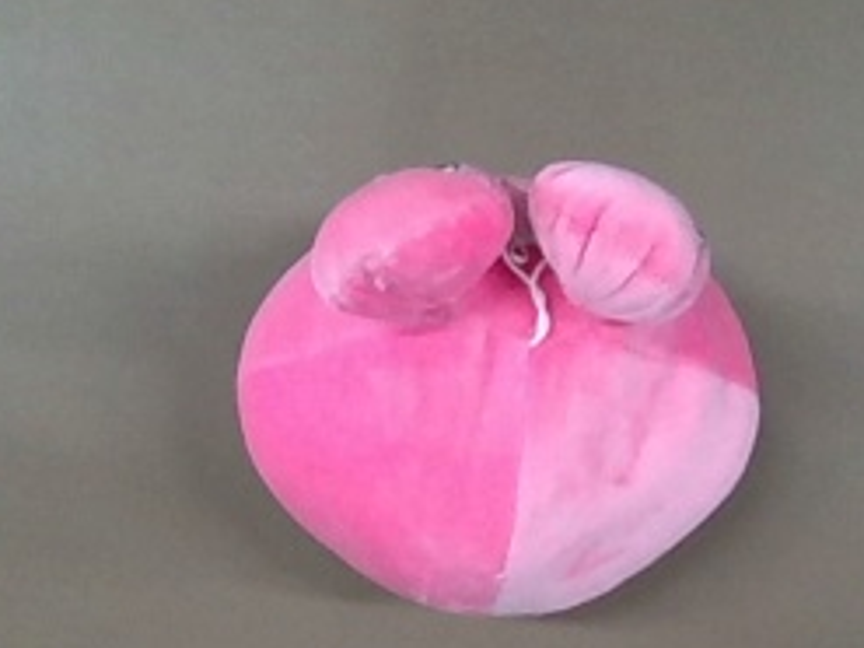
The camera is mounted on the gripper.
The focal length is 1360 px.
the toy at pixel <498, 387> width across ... 18 centimetres
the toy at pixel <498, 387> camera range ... 41 centimetres
